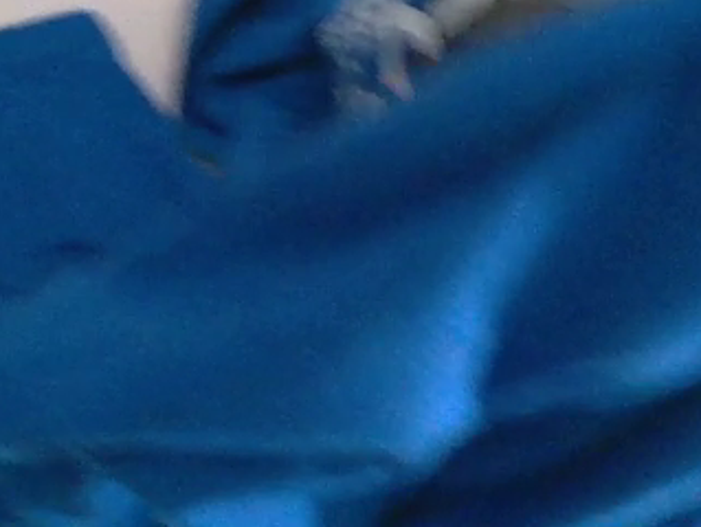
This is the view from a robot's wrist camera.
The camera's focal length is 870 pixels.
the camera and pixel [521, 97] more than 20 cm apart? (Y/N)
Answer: N.
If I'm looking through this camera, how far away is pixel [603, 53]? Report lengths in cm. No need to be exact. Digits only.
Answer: 14
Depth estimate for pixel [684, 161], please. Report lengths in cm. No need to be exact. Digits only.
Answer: 15
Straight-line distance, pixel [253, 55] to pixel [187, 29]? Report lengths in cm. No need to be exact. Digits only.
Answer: 3
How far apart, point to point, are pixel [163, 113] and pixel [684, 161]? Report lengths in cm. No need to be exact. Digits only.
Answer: 26
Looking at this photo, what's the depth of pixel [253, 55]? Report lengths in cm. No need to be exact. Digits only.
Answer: 36
